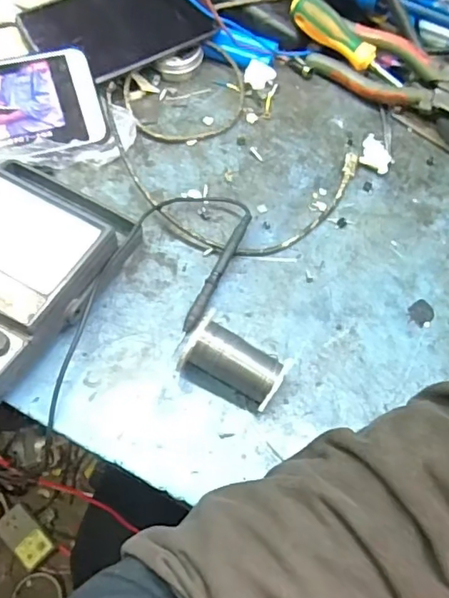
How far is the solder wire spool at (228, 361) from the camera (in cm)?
34.8
